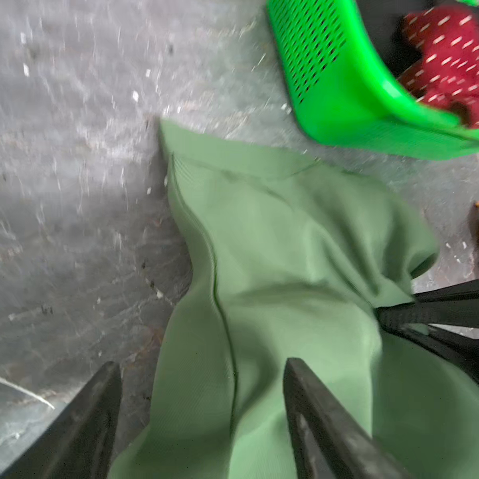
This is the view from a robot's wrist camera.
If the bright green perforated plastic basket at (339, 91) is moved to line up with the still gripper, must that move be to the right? nope
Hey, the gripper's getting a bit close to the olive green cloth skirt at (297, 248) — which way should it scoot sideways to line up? right
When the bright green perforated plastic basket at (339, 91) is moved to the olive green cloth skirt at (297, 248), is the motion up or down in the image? down
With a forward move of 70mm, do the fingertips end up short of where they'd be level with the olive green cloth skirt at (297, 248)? yep
